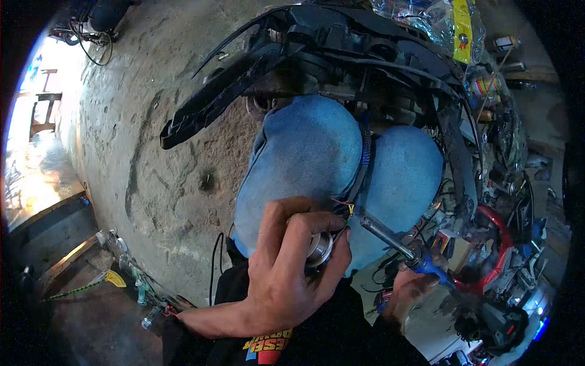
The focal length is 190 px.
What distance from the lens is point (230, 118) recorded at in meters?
0.606

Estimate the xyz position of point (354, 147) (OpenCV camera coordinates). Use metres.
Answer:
(0.056, -0.033, 0.163)

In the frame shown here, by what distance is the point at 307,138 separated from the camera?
0.521ft

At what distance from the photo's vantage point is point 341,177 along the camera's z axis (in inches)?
6.74

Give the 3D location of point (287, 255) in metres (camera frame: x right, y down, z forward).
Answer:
(-0.004, 0.051, 0.126)

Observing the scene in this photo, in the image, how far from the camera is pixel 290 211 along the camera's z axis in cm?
14.4

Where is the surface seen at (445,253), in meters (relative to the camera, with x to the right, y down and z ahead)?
(0.663, 0.301, 0.566)

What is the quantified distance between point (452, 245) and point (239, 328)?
2.868 ft

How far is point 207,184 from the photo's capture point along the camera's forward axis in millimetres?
661

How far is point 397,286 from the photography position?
26.5cm

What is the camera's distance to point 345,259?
0.514 ft

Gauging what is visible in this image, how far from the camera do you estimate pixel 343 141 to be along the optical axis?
159 millimetres

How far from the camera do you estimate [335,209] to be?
0.179 m
